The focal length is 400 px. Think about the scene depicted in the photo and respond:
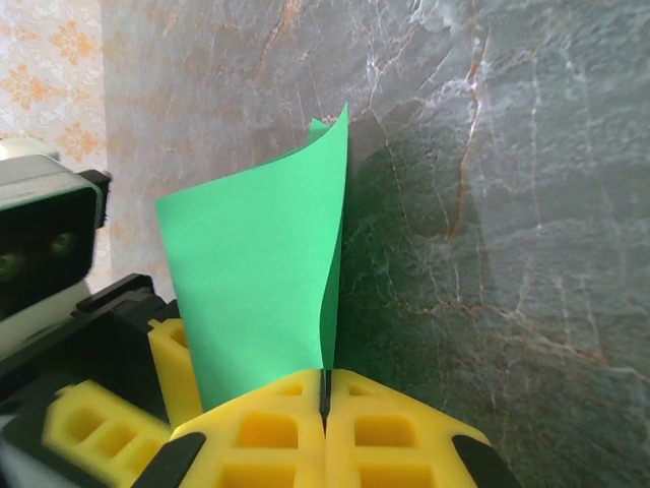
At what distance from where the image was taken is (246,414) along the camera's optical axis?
0.230 feet

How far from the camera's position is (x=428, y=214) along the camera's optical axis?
0.306 ft

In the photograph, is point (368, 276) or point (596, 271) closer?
point (596, 271)

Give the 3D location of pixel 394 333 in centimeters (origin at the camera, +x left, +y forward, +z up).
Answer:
(-1.7, 10.5, -2.5)

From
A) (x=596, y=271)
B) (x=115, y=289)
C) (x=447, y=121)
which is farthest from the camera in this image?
(x=115, y=289)

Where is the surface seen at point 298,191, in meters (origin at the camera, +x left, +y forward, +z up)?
(0.010, 0.126, 0.016)

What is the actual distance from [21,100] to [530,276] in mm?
698

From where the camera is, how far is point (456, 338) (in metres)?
0.089

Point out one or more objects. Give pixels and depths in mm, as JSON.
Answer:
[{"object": "paper", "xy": [255, 275], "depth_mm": 133}]

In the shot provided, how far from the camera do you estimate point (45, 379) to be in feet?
0.412

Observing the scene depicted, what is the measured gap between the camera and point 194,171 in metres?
0.236

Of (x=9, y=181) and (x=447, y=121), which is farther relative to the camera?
(x=9, y=181)

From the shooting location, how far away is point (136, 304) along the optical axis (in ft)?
0.520

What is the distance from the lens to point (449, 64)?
8.6 cm

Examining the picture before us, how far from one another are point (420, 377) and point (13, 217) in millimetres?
117

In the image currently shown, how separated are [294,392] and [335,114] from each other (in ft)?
0.263

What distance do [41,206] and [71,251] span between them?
0.026 m

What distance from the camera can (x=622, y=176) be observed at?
0.200ft
